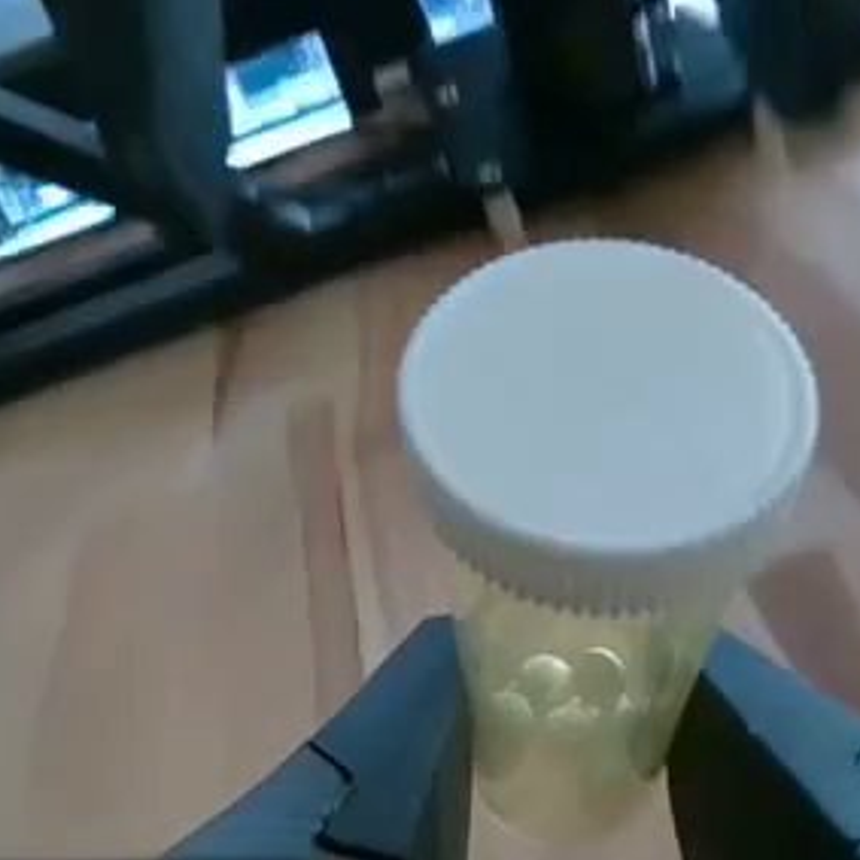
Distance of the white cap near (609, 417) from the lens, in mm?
61 millimeters.
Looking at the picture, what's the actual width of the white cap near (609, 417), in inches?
1 inch.
